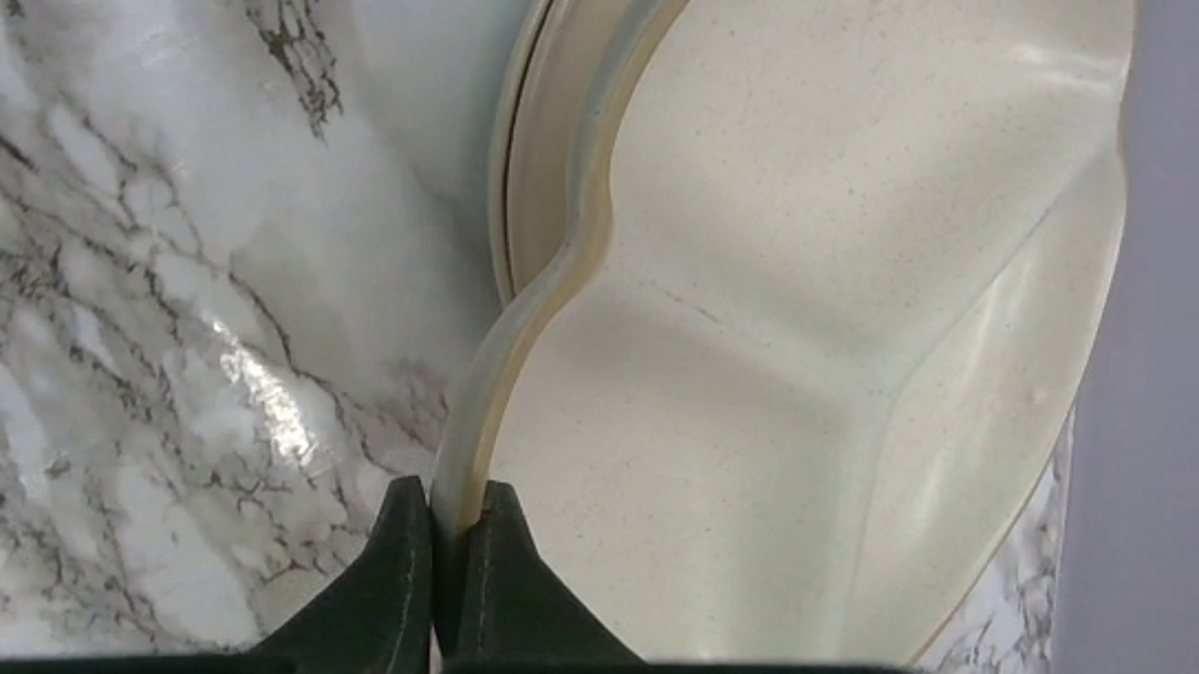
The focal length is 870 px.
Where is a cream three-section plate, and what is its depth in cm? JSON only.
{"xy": [814, 95], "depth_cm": 17.5}
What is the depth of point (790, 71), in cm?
16.9
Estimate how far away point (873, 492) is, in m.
0.23
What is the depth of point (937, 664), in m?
0.48
